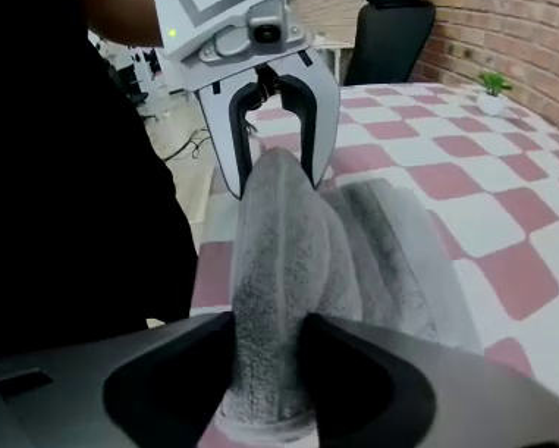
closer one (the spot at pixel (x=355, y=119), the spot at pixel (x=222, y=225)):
the spot at pixel (x=222, y=225)
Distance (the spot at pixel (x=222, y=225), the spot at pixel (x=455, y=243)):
8.8 inches
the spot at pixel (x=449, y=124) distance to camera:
12.7 inches
